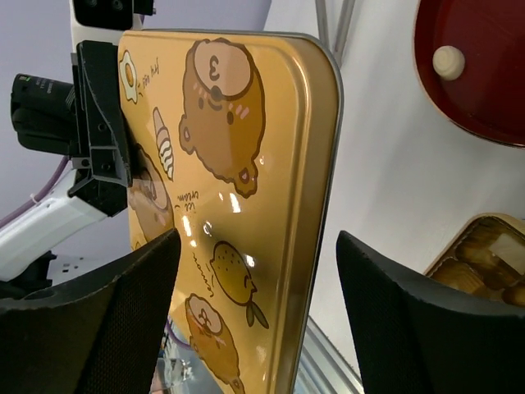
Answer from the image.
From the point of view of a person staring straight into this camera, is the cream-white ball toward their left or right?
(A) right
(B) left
(B) left
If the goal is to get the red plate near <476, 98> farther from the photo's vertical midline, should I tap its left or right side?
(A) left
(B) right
(A) left
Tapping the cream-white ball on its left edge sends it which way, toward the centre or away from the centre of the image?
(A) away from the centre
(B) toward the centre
(A) away from the centre
